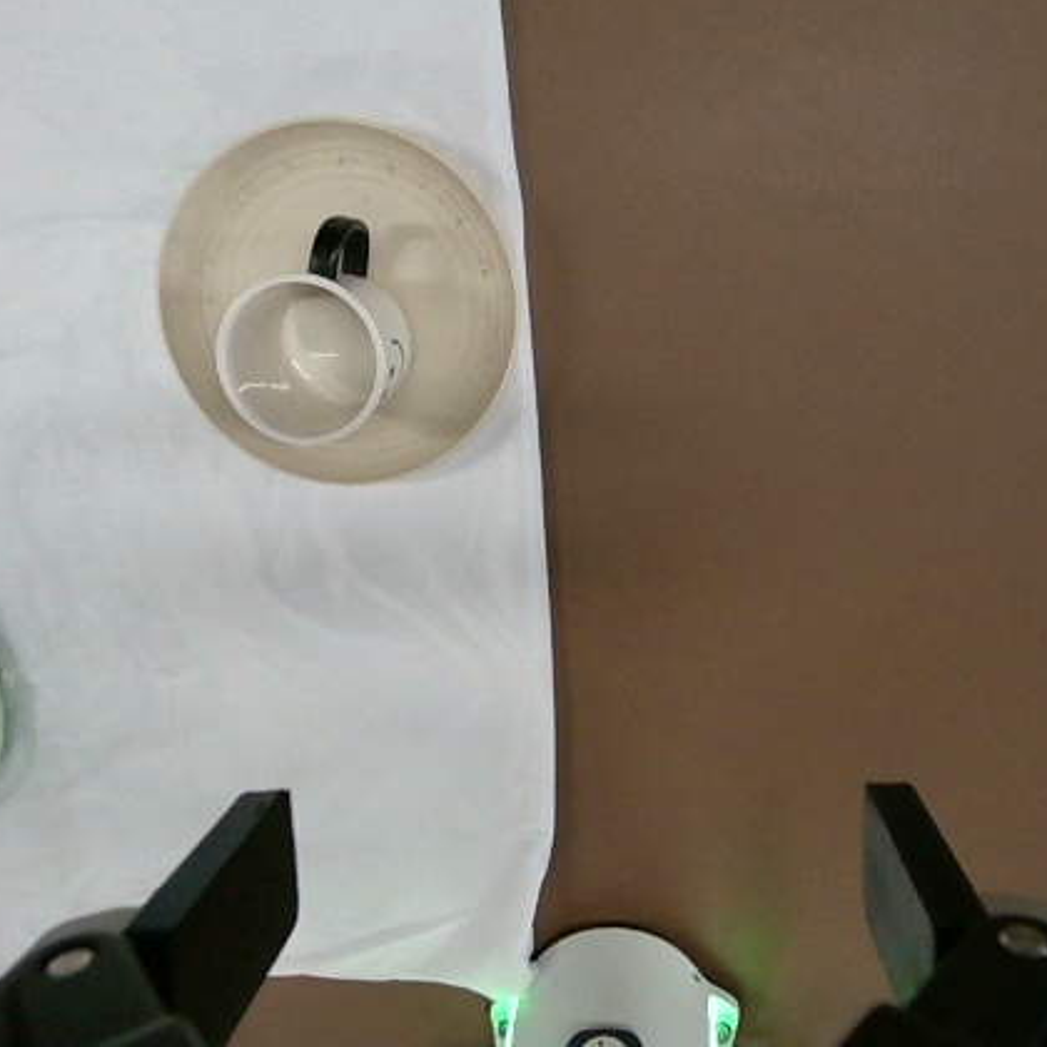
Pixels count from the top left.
Query: Would you mind estimating how wide the plate near x=248, y=218 is in centimeters?
Result: 22.3
Query: please estimate depth for the cup near x=315, y=347
Use centimeters.
Result: 61.5
Query: Tell me the distance from the viewpoint to the plate near x=248, y=218. Use centimeters.
Result: 59.8
